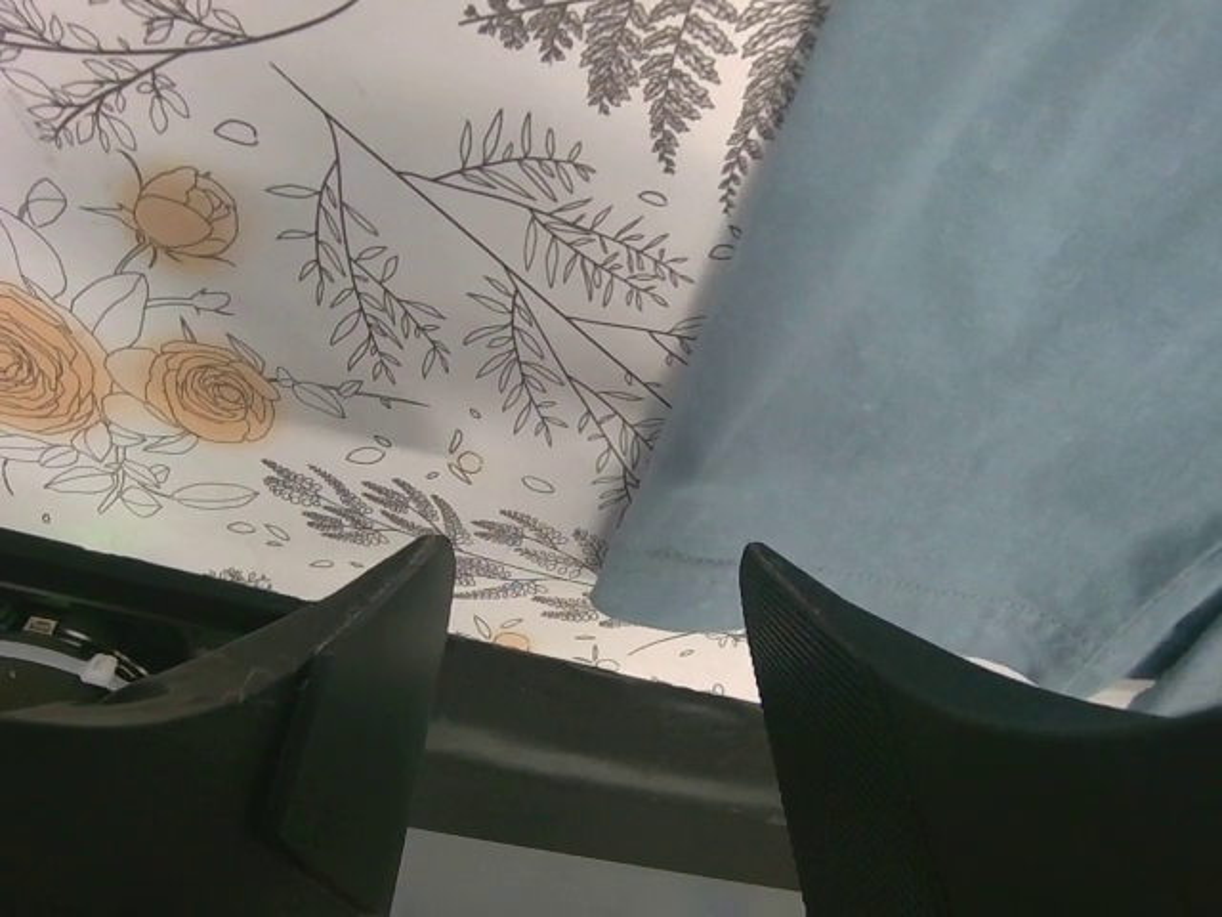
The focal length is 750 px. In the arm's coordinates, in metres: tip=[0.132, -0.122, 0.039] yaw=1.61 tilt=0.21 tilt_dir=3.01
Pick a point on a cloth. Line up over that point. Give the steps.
Cloth: pixel (951, 390)
Spot straight below the gripper: (586, 467)
Error right in the picture ≈ 0.077 m
Error up in the picture ≈ 0.022 m
Picture right, in the arm's axes = (cos(yaw), sin(yaw)) = (cos(1.61), sin(1.61)) = (-0.039, 0.999)
Picture up, in the arm's axes = (-sin(yaw), cos(yaw)) = (-0.999, -0.039)
Move = error right × picture right + error up × picture up = 0.077 × (-0.039, 0.999) + 0.022 × (-0.999, -0.039) = (-0.025, 0.076) m
Goal = tip + move = (0.132, -0.122) + (-0.025, 0.076) = (0.107, -0.046) m
Distance to move = √((-0.025)² + 0.076²) = 0.080 m
Lined up before moving (within 0.02 m)? 0.080 ≥ 0.02, so no
